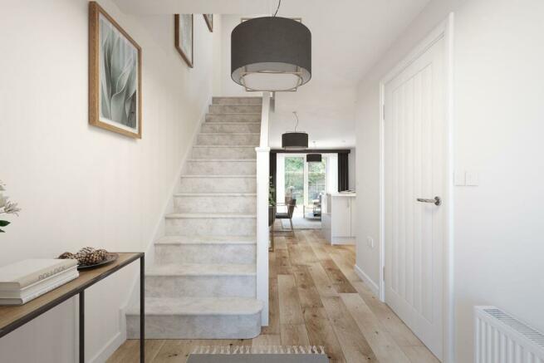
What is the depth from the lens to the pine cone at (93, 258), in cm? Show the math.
Edge pixels: (81, 262), (106, 257)
Actual span across the line of sight ~ 10.8 cm
Span in the image = sqrt((106 - 81)**2 + (262 - 257)**2) = 25 px
Focal length ~ 310 px
Distance from the camera = focal length * actual span / span in the image = 310 * 10.8 / 25 = 133.9 cm
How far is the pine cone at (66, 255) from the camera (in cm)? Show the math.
Edge pixels: (58, 256), (75, 256)
Actual span across the line of sight ~ 7.2 cm
Span in the image = 75 - 58 = 17 px
Distance from the camera = focal length * actual span / span in the image = 310 * 7.2 / 17 = 131.3 cm
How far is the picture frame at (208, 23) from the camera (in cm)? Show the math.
Edge pixels: (210, 13), (210, 32)
Actual span across the line of sight ~ 30.1 cm
Span in the image = 32 - 13 = 19 px
Distance from the camera = focal length * actual span / span in the image = 310 * 30.1 / 19 = 491.1 cm
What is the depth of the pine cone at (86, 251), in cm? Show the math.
Edge pixels: (76, 253), (94, 248)
Actual span across the line of sight ~ 7.9 cm
Span in the image = sqrt((94 - 76)**2 + (253 - 248)**2) = 19 px
Distance from the camera = focal length * actual span / span in the image = 310 * 7.9 / 19 = 128.9 cm
